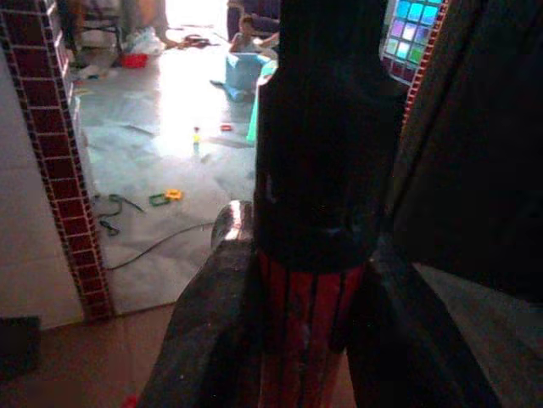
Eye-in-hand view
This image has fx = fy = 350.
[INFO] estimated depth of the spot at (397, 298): 60mm
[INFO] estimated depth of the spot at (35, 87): 597mm
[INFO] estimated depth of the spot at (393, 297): 60mm
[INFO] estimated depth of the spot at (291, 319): 69mm
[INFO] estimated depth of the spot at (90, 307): 937mm
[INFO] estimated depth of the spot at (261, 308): 68mm
